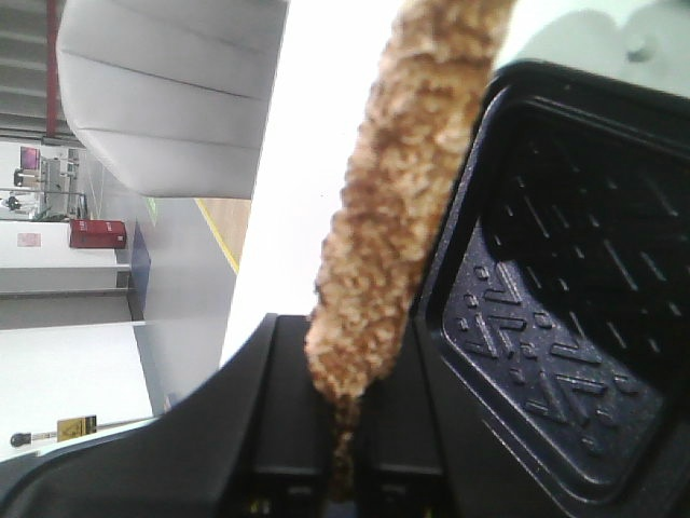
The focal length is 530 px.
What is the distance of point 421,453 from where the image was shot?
75mm

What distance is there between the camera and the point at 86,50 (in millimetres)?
1121

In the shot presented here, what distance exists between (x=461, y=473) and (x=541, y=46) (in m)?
0.161

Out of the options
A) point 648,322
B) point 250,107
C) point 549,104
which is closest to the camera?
point 648,322

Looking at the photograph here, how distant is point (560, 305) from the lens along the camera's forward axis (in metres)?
0.181

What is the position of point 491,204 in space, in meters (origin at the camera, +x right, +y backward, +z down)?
(0.057, -0.209, -0.012)

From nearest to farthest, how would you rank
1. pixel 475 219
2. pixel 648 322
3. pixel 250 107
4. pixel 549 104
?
pixel 648 322 → pixel 549 104 → pixel 475 219 → pixel 250 107

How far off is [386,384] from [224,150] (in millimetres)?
1212

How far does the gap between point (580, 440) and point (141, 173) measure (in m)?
1.106

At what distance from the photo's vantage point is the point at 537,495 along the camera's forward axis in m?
0.068

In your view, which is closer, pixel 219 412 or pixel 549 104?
pixel 219 412

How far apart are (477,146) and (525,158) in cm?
2.2

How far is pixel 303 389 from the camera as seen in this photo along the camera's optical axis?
0.291 ft

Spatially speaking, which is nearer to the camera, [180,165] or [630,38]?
[630,38]

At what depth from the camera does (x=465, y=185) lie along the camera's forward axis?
0.217 metres

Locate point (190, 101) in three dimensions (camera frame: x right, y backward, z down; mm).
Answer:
(-351, -1197, -299)

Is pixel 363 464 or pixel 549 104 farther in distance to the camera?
pixel 549 104

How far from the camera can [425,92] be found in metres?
0.072

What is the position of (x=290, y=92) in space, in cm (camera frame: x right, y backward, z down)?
(-5.3, -51.0, -13.7)

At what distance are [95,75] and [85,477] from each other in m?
1.232

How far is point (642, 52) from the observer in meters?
0.156

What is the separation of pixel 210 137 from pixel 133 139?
0.169 meters

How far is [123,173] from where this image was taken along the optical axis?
3.673 ft
